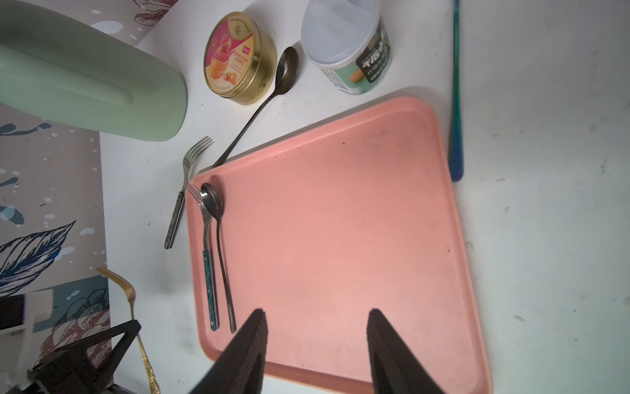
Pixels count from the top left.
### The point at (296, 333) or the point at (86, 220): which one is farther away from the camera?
the point at (86, 220)

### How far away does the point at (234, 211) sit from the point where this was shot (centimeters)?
around 33.0 centimetres

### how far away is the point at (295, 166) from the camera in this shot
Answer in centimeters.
around 27.9 centimetres

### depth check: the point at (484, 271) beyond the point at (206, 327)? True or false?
false

